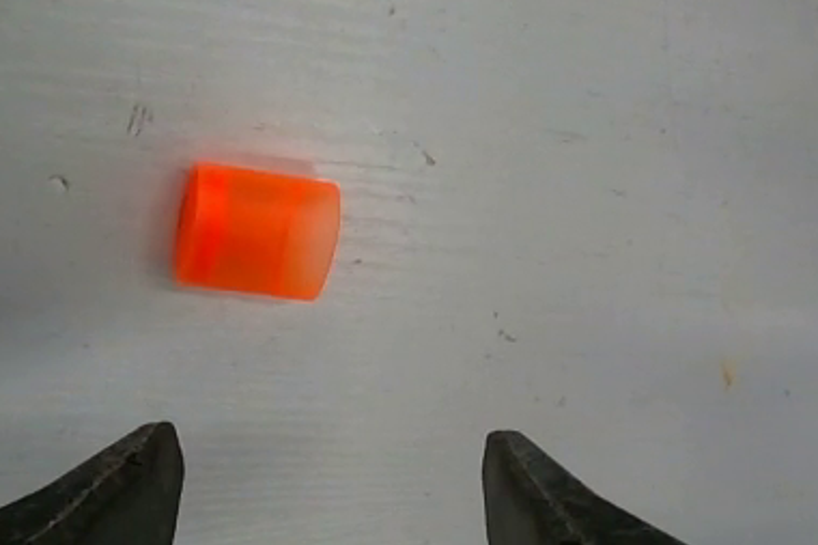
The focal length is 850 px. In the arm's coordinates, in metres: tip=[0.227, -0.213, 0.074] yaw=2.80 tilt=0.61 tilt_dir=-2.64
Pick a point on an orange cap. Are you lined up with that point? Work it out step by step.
Orange cap: pixel (257, 233)
Spot straight below the gripper: (233, 326)
Error right in the image ~ 0.002 m
Error up in the image ~ 0.026 m
Image right, in the arm's axes = (cos(yaw), sin(yaw)) = (cos(2.80), sin(2.80)) = (-0.942, 0.335)
Image up, in the arm's axes = (-sin(yaw), cos(yaw)) = (-0.335, -0.942)
Move = error right * image right + error up * image up = 0.002 * (-0.942, 0.335) + 0.026 * (-0.335, -0.942) = (-0.011, -0.024) m
Goal = tip + move = (0.227, -0.213) + (-0.011, -0.024) = (0.216, -0.237) m
Length of the move = sqrt((-0.011)**2 + (-0.024)**2) = 0.026 m
Lined up (within 0.02 m)? 0.026 >= 0.02, so no
